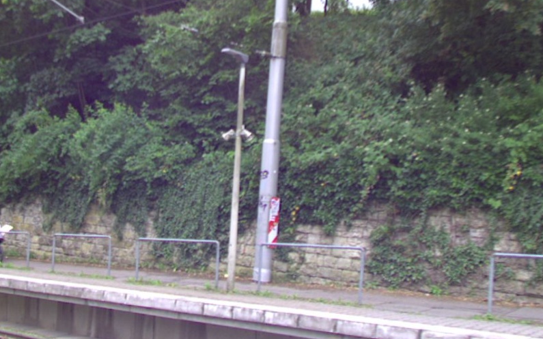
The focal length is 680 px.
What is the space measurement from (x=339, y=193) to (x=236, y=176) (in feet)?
8.40

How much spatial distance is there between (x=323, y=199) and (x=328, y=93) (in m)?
2.52

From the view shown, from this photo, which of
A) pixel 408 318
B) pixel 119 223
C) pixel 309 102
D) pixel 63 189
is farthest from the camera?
pixel 63 189

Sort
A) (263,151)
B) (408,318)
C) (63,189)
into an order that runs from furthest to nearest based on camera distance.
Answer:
(63,189)
(263,151)
(408,318)

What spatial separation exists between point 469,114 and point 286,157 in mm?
4055

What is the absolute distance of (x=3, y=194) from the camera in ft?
64.7

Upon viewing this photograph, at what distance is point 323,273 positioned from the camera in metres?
13.8

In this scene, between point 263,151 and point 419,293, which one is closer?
point 419,293

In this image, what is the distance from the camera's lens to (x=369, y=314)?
10.2 metres

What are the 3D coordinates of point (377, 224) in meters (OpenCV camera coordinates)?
(1.98, 1.04, 13.27)

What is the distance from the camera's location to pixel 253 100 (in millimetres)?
16670

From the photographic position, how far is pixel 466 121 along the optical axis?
12620 mm

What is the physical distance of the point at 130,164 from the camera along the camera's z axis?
16.5m

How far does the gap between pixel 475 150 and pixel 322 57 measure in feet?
29.5

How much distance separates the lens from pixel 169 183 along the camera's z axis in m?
16.3

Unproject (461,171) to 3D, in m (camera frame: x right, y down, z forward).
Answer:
(3.25, 0.04, 12.36)

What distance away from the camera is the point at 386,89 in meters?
14.4

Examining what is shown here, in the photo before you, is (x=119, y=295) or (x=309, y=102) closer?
(x=119, y=295)

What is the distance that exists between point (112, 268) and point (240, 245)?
4.08 meters

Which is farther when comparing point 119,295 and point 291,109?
point 291,109

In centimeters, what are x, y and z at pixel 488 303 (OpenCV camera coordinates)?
(358, 219, 1181)

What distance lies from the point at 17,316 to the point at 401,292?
8.38m

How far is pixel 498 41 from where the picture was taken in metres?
13.6
